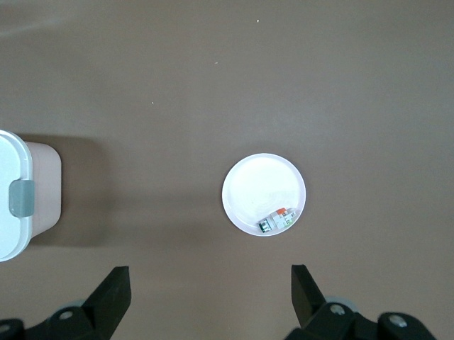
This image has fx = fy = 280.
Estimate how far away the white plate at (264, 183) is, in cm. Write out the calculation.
Real size ~ 18.5 cm
Edge pixels: (222, 195), (305, 195)
Apparent size = 305 - 222 = 83 px
Distance = focal length * real size / apparent size = 280 * 18.5 / 83 = 62.4 cm
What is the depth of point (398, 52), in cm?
59.6
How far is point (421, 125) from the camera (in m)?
0.605
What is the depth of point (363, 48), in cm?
59.7
